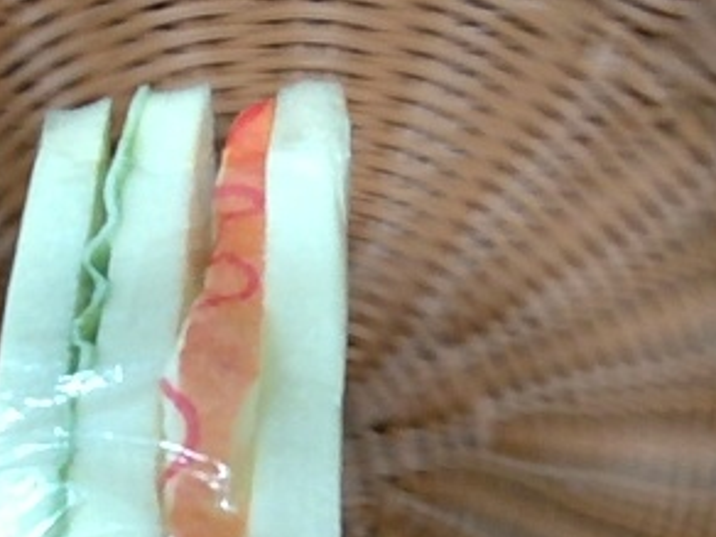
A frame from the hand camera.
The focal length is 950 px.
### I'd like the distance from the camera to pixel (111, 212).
It's roughly 134 mm from the lens.

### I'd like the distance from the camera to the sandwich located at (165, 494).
It's roughly 113 mm from the lens.

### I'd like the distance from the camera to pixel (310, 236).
It's roughly 135 mm from the lens.

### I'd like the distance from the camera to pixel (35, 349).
It's roughly 123 mm from the lens.

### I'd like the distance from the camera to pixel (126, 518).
It's roughly 111 mm from the lens.

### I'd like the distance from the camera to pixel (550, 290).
It's roughly 210 mm from the lens.

